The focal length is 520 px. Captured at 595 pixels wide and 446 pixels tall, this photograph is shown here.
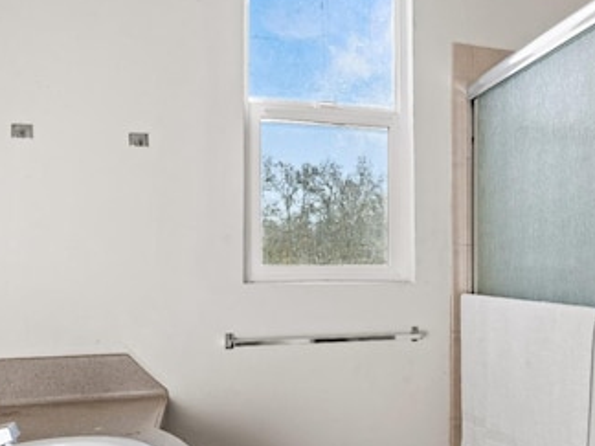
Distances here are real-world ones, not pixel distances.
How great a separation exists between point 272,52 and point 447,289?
0.99 m

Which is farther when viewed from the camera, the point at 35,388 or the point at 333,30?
the point at 333,30

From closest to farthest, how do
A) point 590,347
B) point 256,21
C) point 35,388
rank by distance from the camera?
point 590,347 < point 35,388 < point 256,21

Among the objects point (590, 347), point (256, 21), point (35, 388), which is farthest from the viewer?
point (256, 21)

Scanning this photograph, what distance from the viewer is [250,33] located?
1.80 m

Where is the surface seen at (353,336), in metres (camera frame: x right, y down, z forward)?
(0.19, 0.38, 1.67)

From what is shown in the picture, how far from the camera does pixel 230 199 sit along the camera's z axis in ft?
5.42

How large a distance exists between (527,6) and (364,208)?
963 mm

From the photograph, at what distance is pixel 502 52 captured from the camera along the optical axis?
6.10 feet

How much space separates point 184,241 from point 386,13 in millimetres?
1063

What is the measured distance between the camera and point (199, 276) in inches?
63.7

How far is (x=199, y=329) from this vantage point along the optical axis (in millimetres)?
1606

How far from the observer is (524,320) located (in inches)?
52.3

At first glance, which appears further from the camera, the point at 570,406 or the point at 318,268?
the point at 318,268

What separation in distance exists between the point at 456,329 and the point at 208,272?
33.5 inches

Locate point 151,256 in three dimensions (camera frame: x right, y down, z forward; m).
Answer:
(-0.42, 0.11, 1.60)

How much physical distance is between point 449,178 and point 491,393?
736mm

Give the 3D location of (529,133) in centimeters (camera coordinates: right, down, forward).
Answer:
(68, -26, 147)

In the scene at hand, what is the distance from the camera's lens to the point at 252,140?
175 cm

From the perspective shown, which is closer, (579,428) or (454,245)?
(579,428)

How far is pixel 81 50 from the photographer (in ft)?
5.36

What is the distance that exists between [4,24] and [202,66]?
0.53 m

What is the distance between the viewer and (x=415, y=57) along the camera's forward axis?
5.91ft
